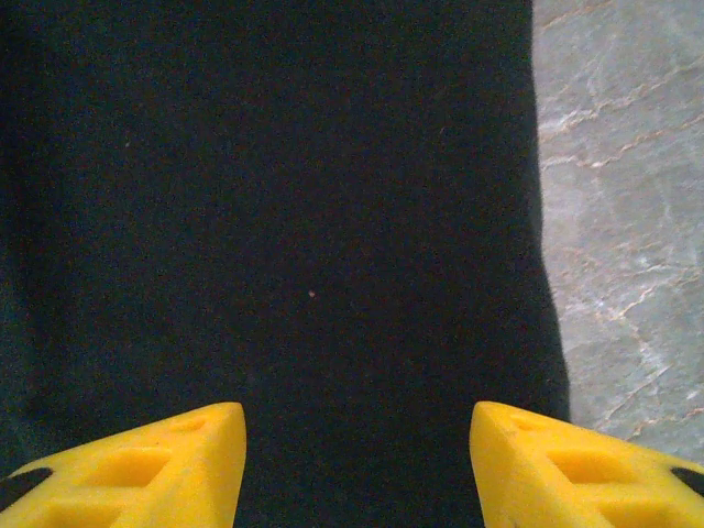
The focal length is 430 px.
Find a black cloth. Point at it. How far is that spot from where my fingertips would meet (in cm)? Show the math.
Where the fingertips would meet: pixel (358, 422), depth: about 9.3 cm
Black cloth: pixel (272, 209), depth: about 14.9 cm
Ahead = object depth - fingertip depth = 14.9 - 9.3 = 5.6 cm
Right of the fingertips: about -2.9 cm
Down from the fingertips: about -5.3 cm
Distance = sqrt(ahead^2 + right^2 + down^2) = sqrt(5.6^2 + (-2.9)^2 + (-5.3)^2) = 8.2 cm
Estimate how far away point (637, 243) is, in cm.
14.3
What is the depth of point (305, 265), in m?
0.15
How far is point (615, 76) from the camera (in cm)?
14.0
